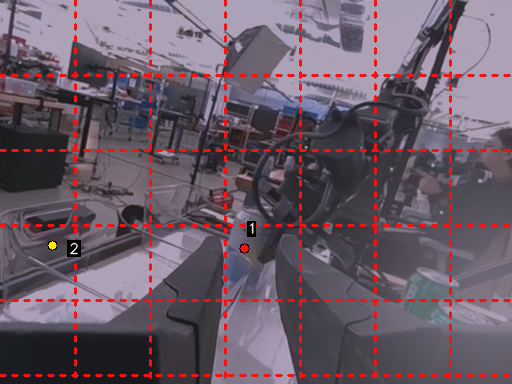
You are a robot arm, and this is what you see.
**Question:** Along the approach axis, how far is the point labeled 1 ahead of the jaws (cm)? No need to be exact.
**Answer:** 36

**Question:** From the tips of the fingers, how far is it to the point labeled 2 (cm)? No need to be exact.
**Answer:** 43

